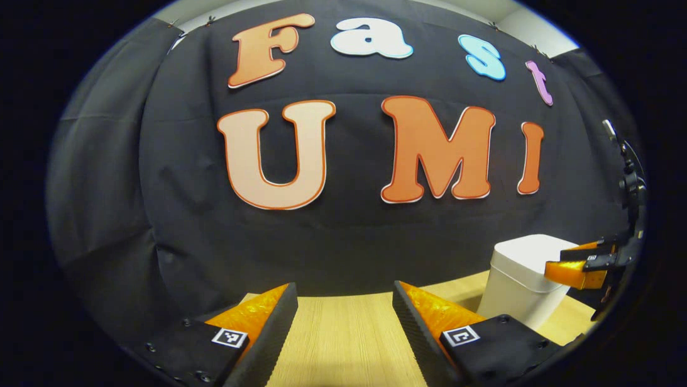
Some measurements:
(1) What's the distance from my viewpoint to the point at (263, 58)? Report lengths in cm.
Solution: Roughly 41.7 centimeters from the viewpoint.
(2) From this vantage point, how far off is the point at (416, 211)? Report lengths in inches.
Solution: Roughly 20.0 inches from the viewpoint.
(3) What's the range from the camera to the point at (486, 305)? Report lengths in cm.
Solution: Estimated at 32.5 centimeters.
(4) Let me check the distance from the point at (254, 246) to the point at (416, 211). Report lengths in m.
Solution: ~0.459 meters
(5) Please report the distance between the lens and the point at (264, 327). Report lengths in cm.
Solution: Approximately 7.6 centimeters.
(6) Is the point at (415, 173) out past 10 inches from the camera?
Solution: Yes.
